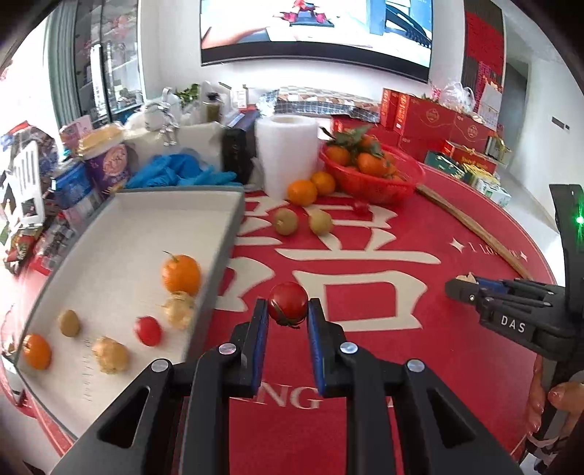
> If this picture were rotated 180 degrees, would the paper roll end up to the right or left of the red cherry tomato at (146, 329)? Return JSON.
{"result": "left"}
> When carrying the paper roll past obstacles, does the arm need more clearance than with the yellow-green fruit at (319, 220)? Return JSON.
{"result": "yes"}
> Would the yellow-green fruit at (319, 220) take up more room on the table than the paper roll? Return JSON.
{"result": "no"}
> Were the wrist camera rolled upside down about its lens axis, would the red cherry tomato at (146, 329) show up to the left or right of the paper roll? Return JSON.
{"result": "right"}
